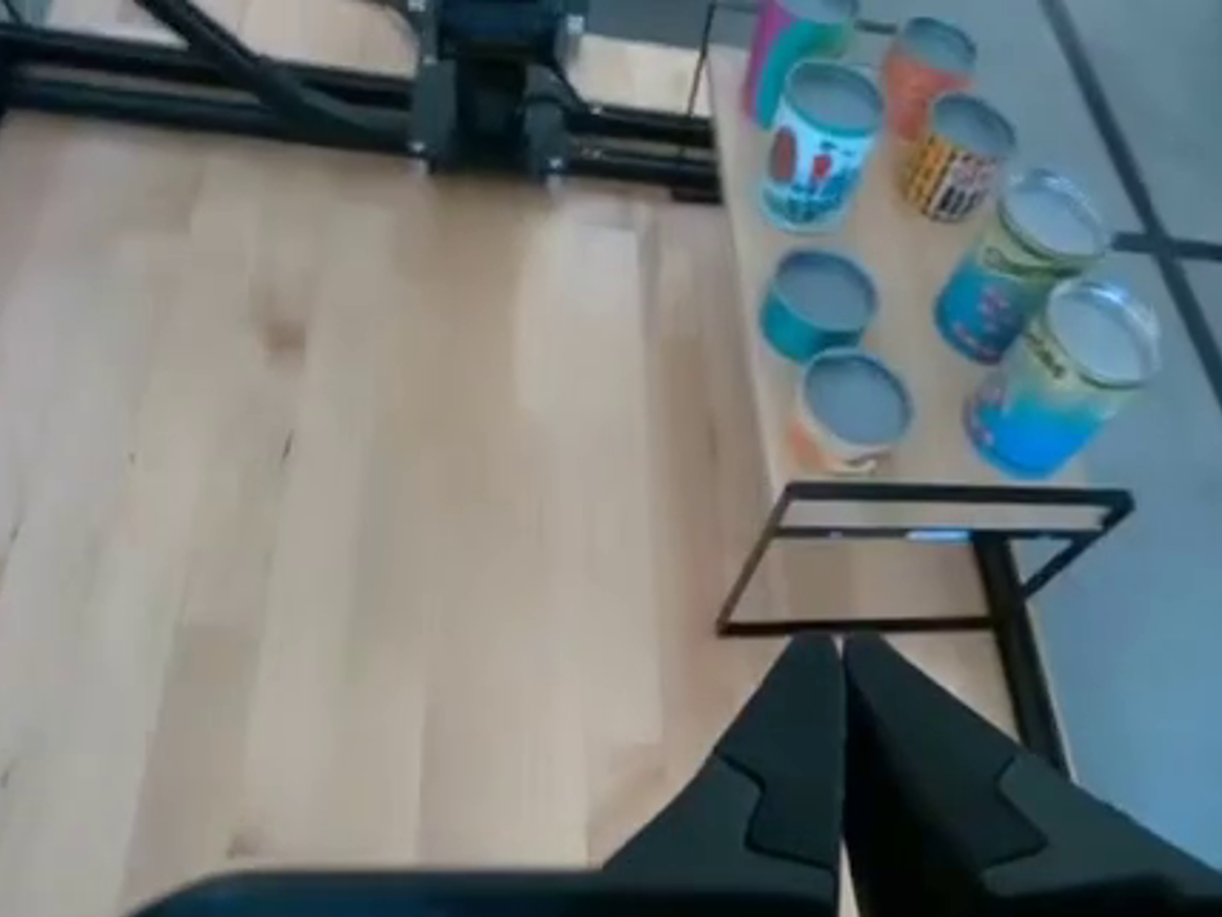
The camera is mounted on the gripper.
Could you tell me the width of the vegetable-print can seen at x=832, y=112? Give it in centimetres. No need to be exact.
6 centimetres
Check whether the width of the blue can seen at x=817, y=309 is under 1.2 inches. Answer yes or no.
no
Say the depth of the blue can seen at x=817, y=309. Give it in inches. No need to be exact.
21 inches
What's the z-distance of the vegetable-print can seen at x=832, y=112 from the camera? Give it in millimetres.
536 millimetres
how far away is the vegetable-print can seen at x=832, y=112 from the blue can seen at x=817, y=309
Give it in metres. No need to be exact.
0.12 metres
